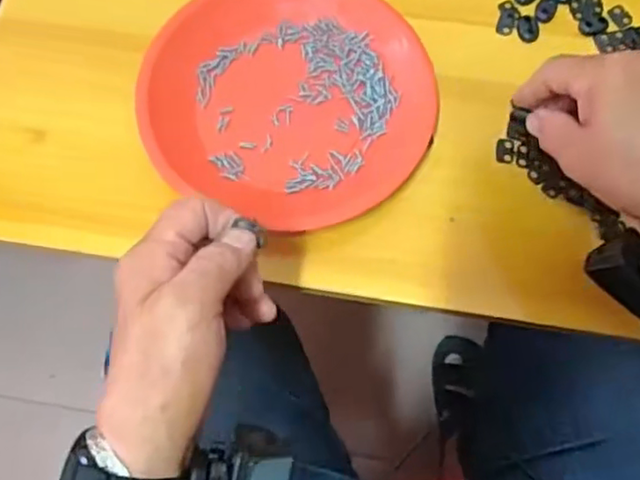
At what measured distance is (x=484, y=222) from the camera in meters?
0.41

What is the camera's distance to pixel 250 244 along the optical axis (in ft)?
0.94

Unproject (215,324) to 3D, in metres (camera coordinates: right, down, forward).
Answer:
(-0.045, 0.036, 0.260)

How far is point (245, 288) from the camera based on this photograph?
0.31m

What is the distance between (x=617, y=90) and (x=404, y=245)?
0.16 m

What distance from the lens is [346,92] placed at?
427mm

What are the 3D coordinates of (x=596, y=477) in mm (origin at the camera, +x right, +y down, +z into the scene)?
(181, 156, 410)

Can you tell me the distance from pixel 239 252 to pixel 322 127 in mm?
168

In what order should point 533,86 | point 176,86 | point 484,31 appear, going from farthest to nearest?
point 484,31, point 176,86, point 533,86

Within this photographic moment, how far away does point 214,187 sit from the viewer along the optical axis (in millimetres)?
394

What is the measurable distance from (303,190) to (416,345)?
0.50 meters

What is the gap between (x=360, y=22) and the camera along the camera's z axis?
427 mm

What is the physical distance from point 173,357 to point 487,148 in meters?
0.27

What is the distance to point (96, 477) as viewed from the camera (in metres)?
0.25

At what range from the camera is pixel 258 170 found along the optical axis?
40.7 cm

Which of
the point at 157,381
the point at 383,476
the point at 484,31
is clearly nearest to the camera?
the point at 157,381

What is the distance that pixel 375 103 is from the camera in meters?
0.42

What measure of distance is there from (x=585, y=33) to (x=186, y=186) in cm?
30.9

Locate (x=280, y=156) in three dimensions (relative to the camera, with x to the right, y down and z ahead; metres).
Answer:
(-0.027, -0.057, 0.412)

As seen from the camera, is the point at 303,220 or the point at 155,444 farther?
the point at 303,220

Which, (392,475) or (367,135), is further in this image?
(392,475)

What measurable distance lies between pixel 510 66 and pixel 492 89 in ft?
0.07

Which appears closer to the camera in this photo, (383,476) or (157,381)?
(157,381)
